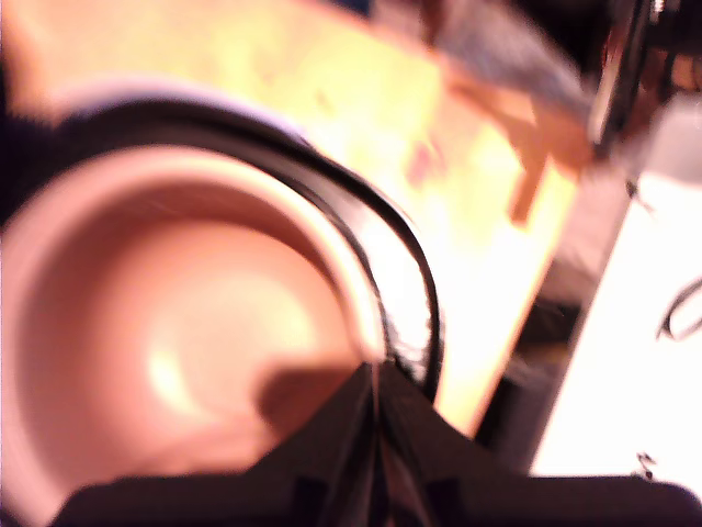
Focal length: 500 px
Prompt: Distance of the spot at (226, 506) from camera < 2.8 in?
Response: Yes

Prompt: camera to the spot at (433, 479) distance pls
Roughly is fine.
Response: 7 cm

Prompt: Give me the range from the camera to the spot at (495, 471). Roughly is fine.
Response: 7 cm

